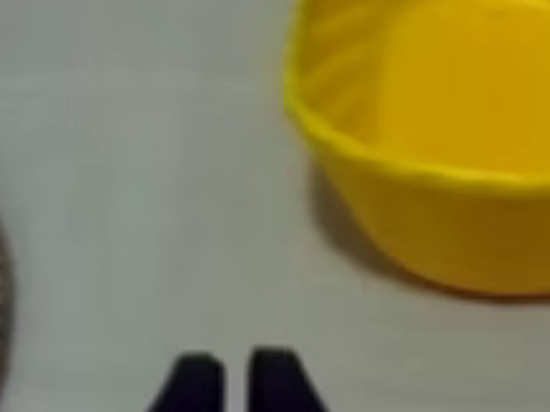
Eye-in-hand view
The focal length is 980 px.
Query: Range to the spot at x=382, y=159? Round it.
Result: Its depth is about 0.34 m.
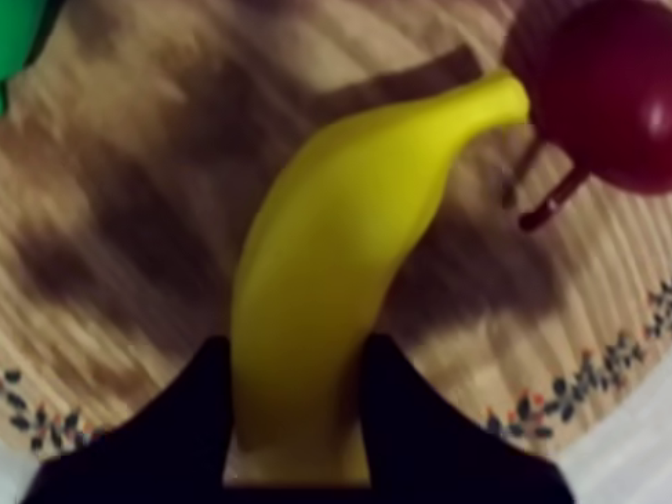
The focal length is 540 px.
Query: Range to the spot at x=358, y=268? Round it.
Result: Its depth is about 0.12 m.
